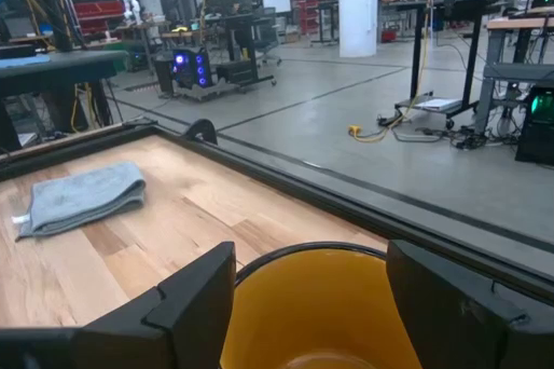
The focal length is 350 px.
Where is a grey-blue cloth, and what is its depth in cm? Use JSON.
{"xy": [77, 200], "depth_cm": 47.7}
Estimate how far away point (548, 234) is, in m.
1.618
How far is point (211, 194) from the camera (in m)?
0.487
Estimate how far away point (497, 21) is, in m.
2.273
